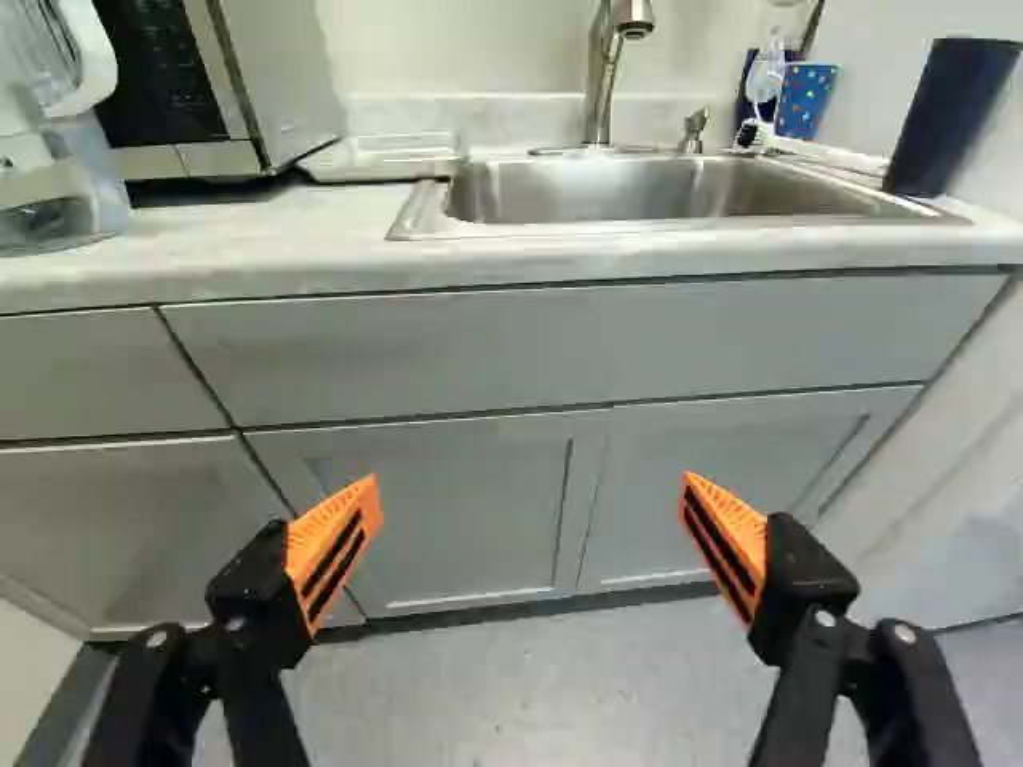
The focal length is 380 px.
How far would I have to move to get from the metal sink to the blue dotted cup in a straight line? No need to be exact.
About 312mm

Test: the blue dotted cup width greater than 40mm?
Yes

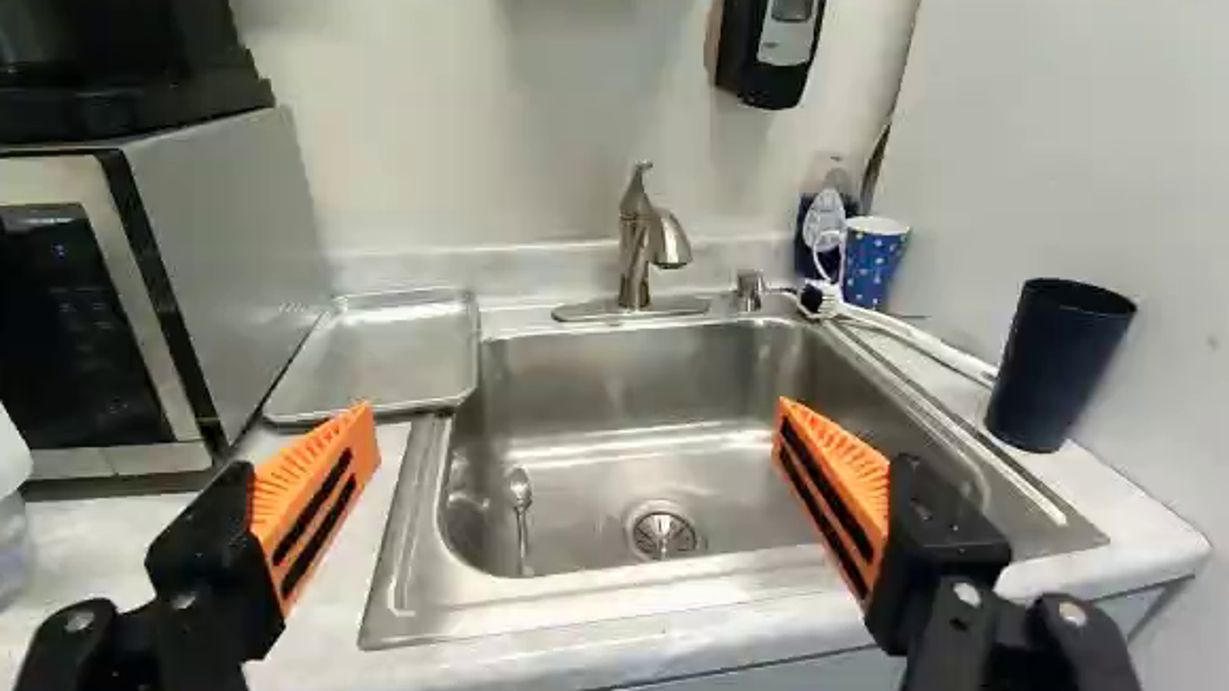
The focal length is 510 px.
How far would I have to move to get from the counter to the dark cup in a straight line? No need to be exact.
About 902mm

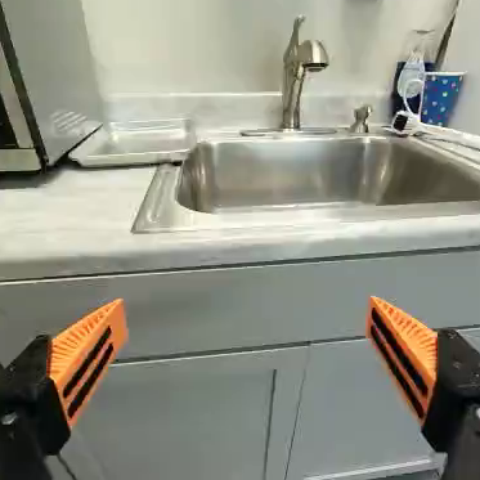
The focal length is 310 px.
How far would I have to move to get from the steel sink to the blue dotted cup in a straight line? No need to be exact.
About 313mm

